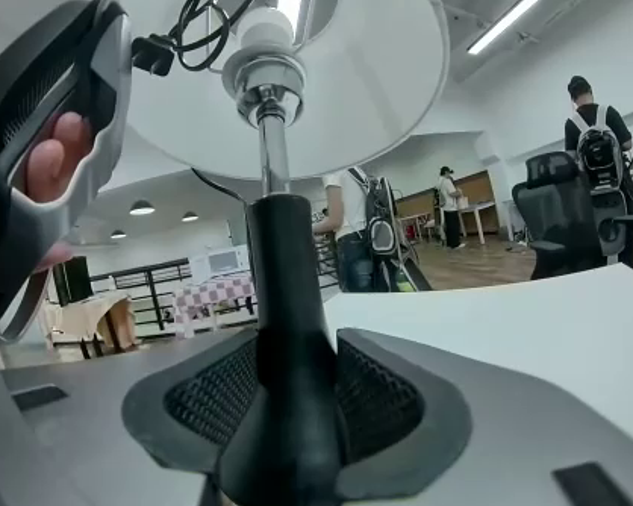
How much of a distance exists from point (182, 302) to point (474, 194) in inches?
227.08

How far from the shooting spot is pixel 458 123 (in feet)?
11.657

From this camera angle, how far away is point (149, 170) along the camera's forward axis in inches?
108.76

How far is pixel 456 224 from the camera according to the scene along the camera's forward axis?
15.429ft

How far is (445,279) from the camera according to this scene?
2.996m

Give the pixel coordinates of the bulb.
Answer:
[265,31]

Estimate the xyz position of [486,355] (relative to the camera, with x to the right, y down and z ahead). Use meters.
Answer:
(0.299, 0.187, 0.351)

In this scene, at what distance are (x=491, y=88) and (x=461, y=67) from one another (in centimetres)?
71.7

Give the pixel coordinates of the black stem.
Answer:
[285,276]

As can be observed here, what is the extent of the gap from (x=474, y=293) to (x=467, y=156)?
525.6cm

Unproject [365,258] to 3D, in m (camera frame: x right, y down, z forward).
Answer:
(0.267, 0.031, 1.244)

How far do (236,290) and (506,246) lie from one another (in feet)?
14.464

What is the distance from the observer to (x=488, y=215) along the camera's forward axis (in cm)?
442.8

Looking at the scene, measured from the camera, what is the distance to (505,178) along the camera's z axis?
369.4 centimetres

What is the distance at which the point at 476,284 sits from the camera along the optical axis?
2.529 m

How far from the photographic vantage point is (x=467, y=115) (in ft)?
11.760
